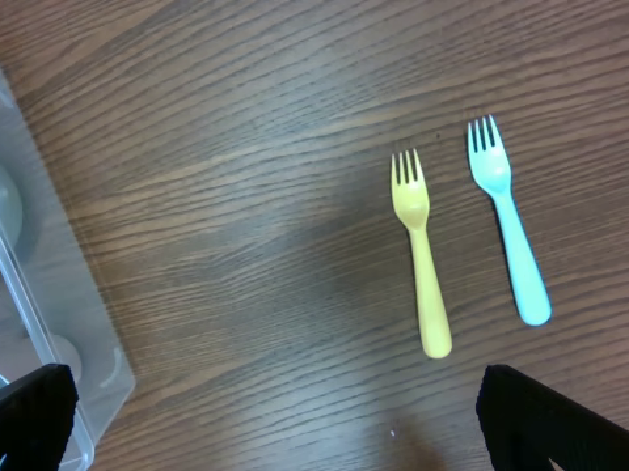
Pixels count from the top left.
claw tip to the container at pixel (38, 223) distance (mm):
278
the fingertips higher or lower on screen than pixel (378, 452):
higher
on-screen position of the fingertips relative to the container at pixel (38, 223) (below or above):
below
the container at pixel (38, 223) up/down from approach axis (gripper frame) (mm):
down 51
